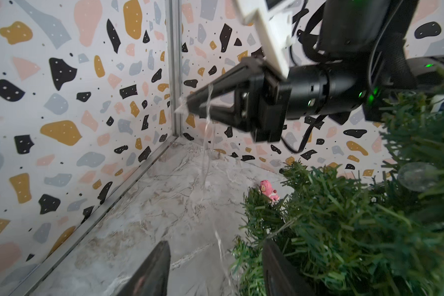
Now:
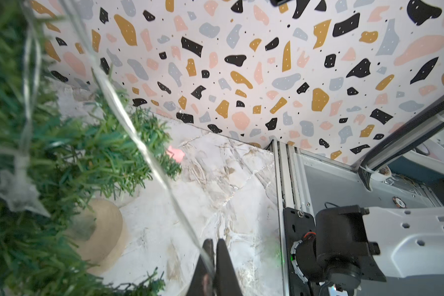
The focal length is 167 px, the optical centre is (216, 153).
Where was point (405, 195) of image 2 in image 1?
out of view
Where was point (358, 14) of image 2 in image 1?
out of view
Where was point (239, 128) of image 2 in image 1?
hidden
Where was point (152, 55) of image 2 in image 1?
hidden
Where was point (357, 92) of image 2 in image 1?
out of view
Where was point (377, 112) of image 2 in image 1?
out of view
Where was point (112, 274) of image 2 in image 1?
out of view
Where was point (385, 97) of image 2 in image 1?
out of view
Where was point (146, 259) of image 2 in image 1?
out of view
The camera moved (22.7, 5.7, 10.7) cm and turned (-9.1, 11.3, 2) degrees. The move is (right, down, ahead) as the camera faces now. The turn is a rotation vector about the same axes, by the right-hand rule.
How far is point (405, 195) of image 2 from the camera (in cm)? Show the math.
In image 1: out of view, so can't triangulate
Estimated depth ≈ 49.9 cm
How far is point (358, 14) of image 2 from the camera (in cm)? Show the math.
In image 1: out of view, so can't triangulate
Estimated depth ≈ 30.6 cm
